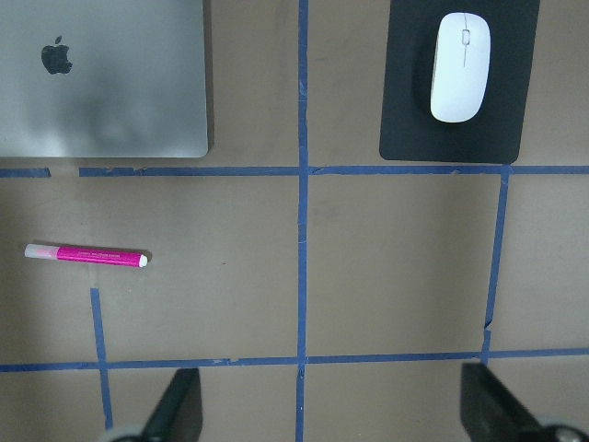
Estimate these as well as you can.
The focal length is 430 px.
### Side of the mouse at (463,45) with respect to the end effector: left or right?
It's right for the mouse at (463,45).

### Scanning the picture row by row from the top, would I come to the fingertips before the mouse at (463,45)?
No.

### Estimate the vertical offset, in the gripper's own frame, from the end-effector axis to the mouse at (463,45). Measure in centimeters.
The gripper should go 21 cm up.

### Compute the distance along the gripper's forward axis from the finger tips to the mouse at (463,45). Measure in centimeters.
The mouse at (463,45): 32 cm.

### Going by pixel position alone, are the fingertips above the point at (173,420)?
Yes.

